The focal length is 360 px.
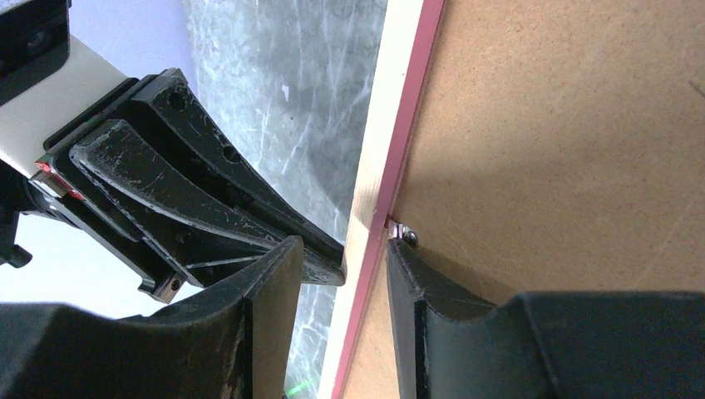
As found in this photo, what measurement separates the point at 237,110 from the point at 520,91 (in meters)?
0.314

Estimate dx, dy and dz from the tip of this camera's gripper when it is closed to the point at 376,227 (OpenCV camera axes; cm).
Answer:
(1.3, -0.6, 0.3)

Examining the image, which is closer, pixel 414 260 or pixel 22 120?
pixel 414 260

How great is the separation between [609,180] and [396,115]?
64 mm

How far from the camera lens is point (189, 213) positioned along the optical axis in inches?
5.95

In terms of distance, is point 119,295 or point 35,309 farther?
point 119,295

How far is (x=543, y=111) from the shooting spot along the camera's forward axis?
9.0 centimetres

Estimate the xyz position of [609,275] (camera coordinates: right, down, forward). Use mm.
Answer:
(60, 19, 86)

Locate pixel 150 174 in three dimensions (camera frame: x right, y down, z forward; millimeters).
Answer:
(-84, -9, 144)

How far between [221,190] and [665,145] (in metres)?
0.159

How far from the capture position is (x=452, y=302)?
0.077 meters

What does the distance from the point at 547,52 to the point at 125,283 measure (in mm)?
719

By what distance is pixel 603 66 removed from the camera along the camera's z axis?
0.077 m

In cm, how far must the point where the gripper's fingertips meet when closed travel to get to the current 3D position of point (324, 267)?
3.1

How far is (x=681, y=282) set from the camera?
0.242 ft

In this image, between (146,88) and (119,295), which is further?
(119,295)

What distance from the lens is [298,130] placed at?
0.779 ft

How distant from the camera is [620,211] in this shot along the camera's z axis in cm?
8.0

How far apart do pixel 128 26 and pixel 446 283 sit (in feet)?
1.742

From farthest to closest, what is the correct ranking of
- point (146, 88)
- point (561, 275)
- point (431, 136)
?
point (146, 88) > point (431, 136) > point (561, 275)

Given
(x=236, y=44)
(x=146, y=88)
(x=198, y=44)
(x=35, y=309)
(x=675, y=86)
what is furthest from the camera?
(x=198, y=44)

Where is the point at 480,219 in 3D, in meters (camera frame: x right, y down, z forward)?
(0.038, 0.007, 0.114)

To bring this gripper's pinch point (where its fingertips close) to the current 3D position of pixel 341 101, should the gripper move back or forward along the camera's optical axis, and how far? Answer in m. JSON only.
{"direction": "forward", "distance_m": 0.033}

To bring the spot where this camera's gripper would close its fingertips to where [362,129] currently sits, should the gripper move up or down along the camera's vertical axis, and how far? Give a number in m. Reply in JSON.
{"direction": "up", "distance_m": 0.051}

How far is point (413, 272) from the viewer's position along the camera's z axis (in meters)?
0.100

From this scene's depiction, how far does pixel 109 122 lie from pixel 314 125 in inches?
4.14

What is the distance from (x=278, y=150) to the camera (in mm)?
278
